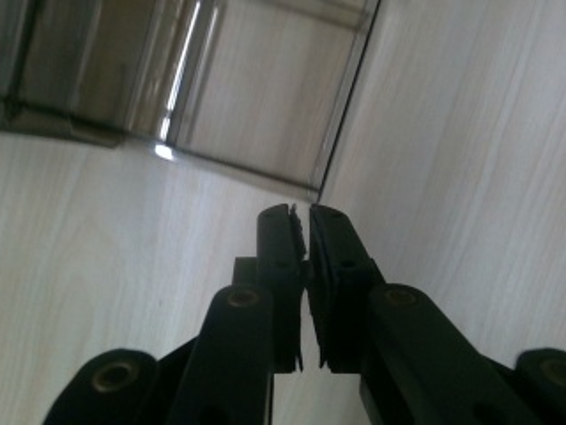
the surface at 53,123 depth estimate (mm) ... 121
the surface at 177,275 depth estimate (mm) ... 182
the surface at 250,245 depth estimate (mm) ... 181
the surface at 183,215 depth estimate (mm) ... 179
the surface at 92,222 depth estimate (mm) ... 178
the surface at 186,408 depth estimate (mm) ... 48
